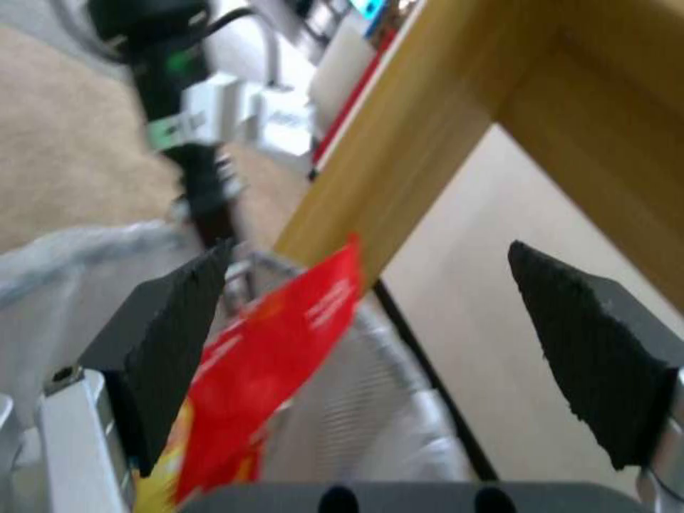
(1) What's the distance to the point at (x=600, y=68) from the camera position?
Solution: 71.0cm
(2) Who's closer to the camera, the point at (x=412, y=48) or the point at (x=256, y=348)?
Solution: the point at (x=256, y=348)
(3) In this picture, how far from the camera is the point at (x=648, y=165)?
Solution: 65.6cm
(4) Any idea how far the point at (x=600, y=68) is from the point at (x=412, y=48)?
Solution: 45.3cm
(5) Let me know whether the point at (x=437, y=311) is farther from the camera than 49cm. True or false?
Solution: true
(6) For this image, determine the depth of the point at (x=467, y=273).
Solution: 110.3cm
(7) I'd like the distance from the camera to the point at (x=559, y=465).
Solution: 94.3cm
